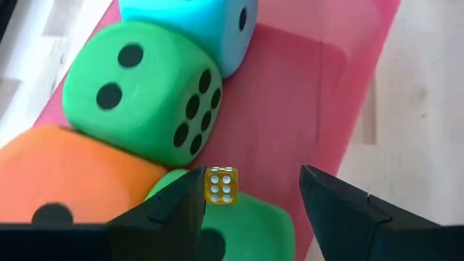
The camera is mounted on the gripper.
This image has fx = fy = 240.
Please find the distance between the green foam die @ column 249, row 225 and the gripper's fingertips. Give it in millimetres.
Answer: 23 mm
